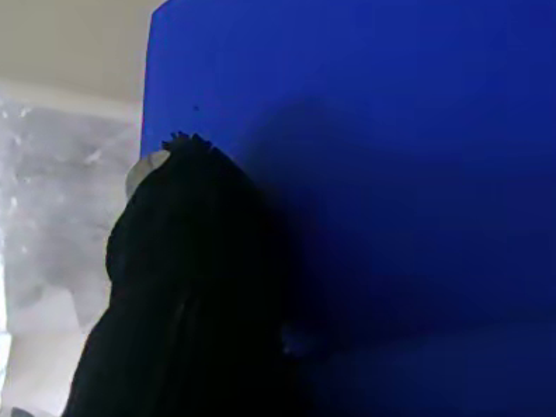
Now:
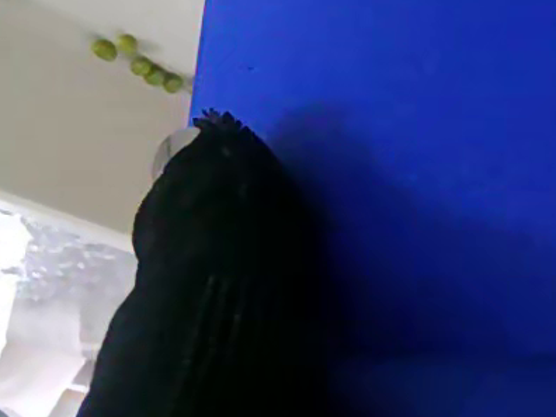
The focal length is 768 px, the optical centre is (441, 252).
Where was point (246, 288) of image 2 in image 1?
on the gripper
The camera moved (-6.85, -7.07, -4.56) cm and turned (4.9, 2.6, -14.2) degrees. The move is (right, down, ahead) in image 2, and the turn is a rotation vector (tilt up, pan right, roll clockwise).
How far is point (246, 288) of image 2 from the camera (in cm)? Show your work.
Match in image 1: it moves with the camera, so can't triangulate
Depth by eye ≈ 8.2 cm
